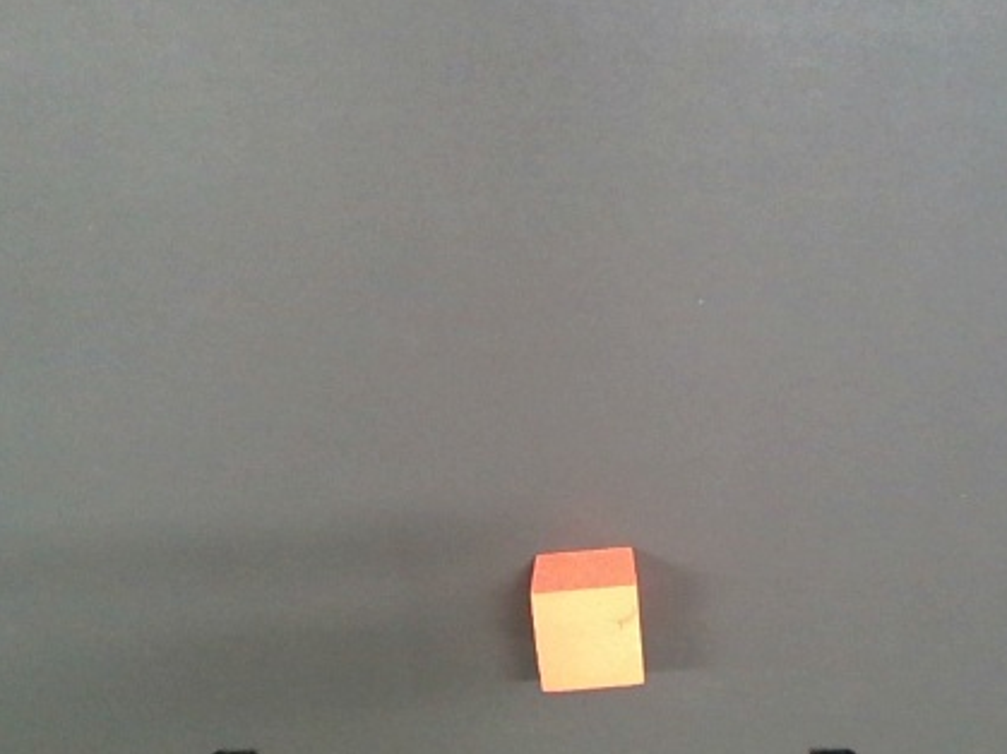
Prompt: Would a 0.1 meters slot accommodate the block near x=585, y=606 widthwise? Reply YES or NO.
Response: YES

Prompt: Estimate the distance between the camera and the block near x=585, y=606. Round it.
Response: about 0.52 meters

